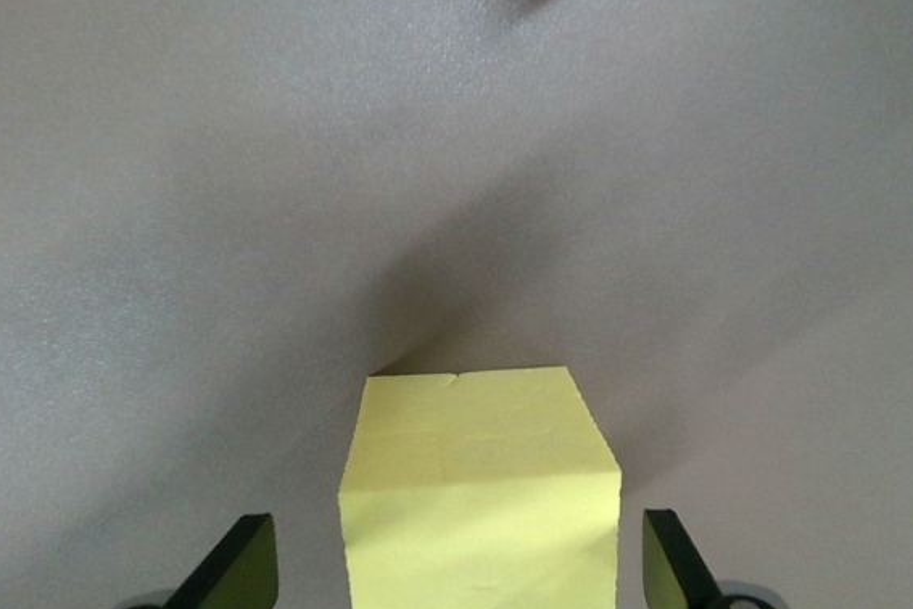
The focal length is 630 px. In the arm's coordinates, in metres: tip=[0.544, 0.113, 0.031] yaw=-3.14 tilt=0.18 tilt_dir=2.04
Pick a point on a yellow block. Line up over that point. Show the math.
Yellow block: pixel (482, 485)
Spot straight below the gripper: (460, 522)
Error right in the picture ≈ 0.005 m
Error up in the picture ≈ 0.023 m
Picture right, in the arm's axes = (cos(yaw), sin(yaw)) = (cos(-3.14), sin(-3.14)) = (-1.000, -0.002)
Picture up, in the arm's axes = (-sin(yaw), cos(yaw)) = (0.002, -1.000)
Move = error right * picture right + error up * picture up = 0.005 * (-1.000, -0.002) + 0.023 * (0.002, -1.000) = (-0.005, -0.023) m
Goal = tip + move = (0.544, 0.113) + (-0.005, -0.023) = (0.539, 0.090) m
Distance to move = sqrt((-0.005)^2 + (-0.023)^2) = 0.024 m
Lined up before moving (within 0.02 m)? 0.024 >= 0.02, so no
